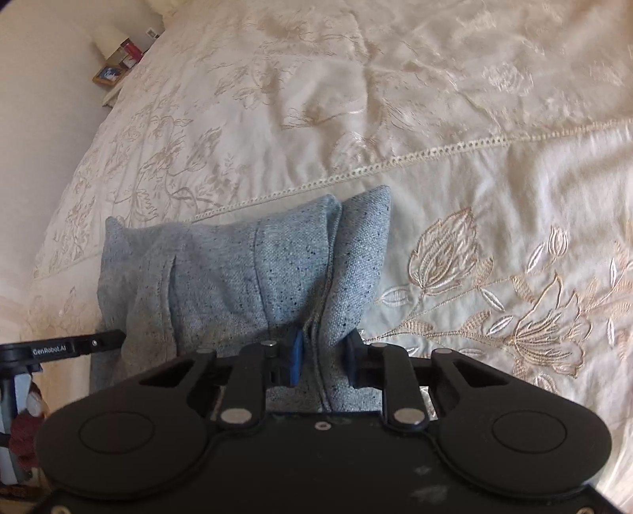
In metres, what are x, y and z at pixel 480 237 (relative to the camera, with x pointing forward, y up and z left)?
(0.156, 0.014, -0.091)

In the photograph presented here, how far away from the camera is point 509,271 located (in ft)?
0.47

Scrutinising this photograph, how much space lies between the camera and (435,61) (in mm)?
222

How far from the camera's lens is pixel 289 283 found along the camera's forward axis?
0.14m

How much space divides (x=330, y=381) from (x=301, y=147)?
0.623 feet

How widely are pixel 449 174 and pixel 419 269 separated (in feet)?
0.22

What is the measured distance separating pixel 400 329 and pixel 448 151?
0.12m

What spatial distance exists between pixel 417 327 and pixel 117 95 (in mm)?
2055

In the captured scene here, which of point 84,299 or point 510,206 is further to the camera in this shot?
point 84,299

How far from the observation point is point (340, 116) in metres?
0.23

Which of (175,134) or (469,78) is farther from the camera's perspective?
(175,134)

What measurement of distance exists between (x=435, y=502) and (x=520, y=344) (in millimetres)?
131

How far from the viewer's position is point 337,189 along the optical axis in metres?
0.21

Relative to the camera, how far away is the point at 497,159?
165 mm

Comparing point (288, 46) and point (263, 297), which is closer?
point (263, 297)

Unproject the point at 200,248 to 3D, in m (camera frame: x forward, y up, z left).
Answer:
(0.165, 0.008, 0.074)

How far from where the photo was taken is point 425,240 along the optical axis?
0.555 feet

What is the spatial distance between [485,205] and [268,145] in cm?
19.5

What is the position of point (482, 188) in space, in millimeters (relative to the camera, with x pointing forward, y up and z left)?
(164, 46, -99)

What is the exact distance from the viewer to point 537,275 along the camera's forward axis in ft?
0.44

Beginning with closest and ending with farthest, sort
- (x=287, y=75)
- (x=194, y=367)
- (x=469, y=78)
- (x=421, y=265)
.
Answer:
(x=194, y=367) < (x=421, y=265) < (x=469, y=78) < (x=287, y=75)

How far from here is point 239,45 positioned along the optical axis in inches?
15.91

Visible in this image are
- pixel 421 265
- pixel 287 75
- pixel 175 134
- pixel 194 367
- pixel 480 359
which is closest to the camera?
pixel 194 367
